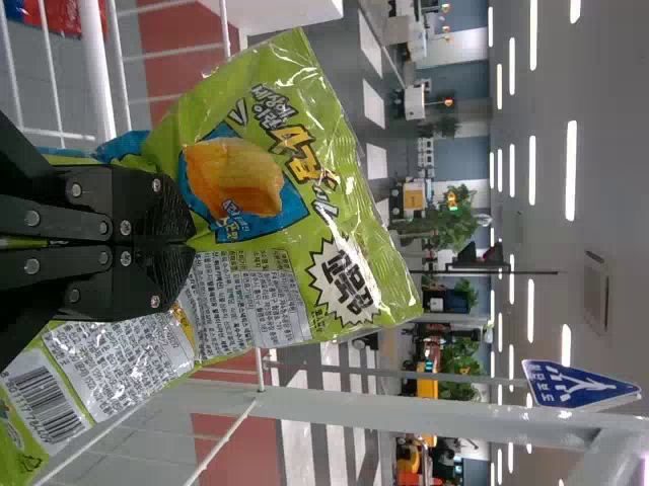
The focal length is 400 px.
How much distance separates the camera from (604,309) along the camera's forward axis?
145.49 inches

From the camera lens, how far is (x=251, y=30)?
7.433 ft

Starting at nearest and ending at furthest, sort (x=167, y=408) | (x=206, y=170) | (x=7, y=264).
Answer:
1. (x=7, y=264)
2. (x=206, y=170)
3. (x=167, y=408)

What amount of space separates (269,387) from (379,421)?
0.260 ft

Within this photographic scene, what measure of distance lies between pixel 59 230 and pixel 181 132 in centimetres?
8.5

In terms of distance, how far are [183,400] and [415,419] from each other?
0.525 ft

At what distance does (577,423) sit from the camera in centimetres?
21.0

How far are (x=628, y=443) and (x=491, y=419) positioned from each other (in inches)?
2.44

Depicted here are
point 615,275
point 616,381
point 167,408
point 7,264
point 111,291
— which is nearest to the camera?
point 7,264

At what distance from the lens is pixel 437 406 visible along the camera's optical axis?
233 millimetres

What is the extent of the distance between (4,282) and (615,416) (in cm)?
27.5

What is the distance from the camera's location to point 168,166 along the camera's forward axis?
0.172 meters

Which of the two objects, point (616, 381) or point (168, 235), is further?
point (616, 381)

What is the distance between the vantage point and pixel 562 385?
190.8 centimetres

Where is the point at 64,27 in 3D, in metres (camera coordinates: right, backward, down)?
(-0.176, -0.263, -0.142)

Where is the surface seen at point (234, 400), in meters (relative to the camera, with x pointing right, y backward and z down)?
(-0.063, -0.266, 0.107)

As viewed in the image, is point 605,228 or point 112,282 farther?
point 605,228

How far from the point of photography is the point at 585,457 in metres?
0.186

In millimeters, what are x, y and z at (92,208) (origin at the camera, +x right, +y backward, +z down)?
(-70, -117, -10)

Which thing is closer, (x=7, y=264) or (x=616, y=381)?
(x=7, y=264)

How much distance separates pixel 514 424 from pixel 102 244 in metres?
0.220

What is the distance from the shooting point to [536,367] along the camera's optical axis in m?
2.090

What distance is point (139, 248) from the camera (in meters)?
0.135
